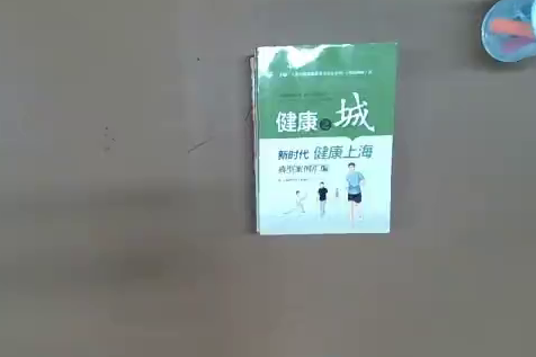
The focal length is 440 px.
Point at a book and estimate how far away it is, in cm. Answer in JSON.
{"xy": [323, 98], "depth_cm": 54.8}
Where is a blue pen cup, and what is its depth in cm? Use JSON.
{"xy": [506, 47], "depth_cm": 55.2}
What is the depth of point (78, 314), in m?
0.657
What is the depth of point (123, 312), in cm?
65.5
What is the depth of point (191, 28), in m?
0.575
